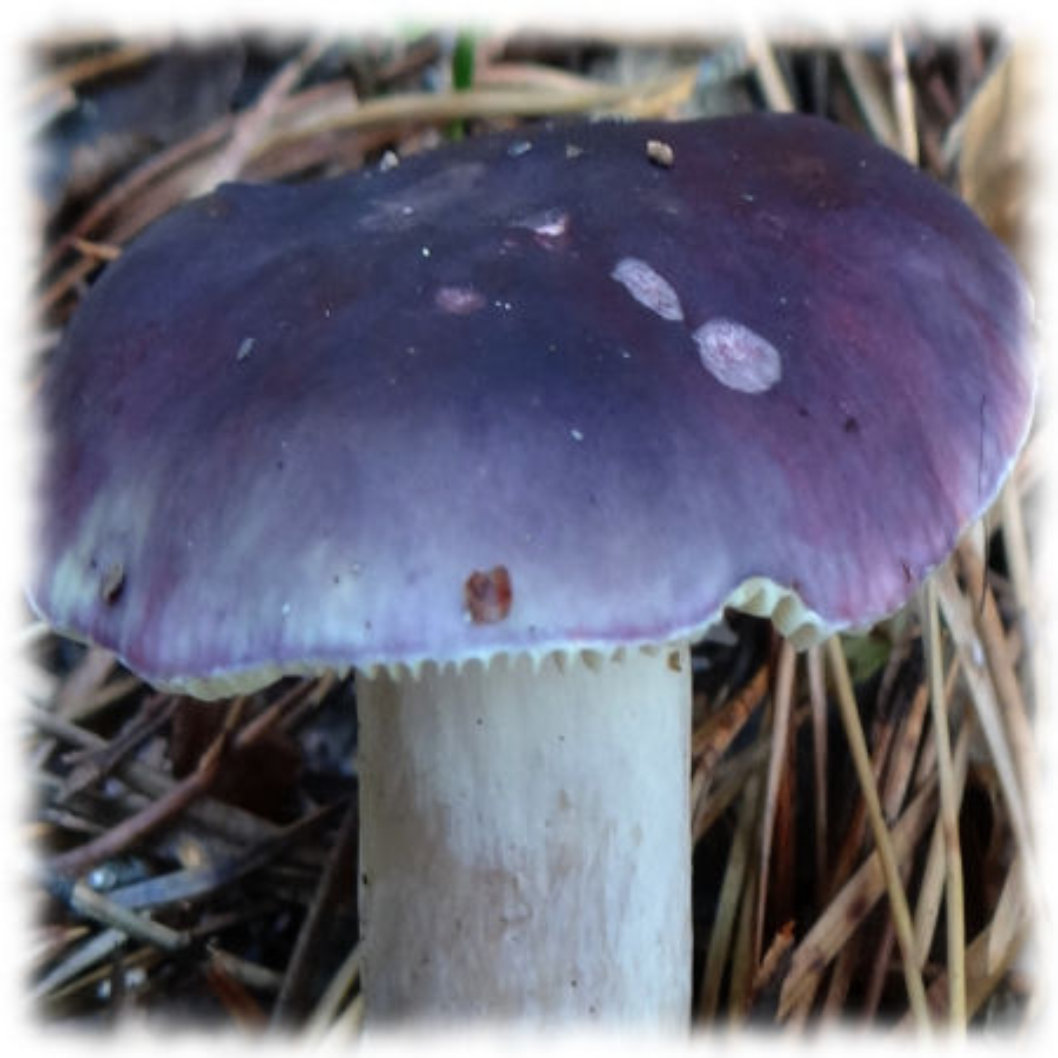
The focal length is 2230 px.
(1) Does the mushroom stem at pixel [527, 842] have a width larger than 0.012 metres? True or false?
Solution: true
